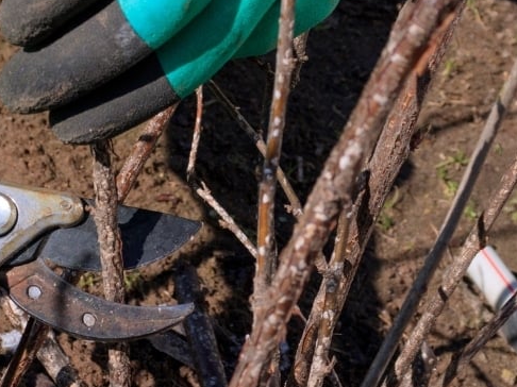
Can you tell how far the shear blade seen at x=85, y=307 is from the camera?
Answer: 41.6cm, roughly.
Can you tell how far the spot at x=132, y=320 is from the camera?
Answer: 41.5cm, roughly.
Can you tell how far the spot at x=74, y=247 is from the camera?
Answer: 42.7cm, roughly.
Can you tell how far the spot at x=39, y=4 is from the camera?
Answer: 36.1cm, roughly.
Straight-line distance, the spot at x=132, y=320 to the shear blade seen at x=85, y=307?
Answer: roughly 1.5cm
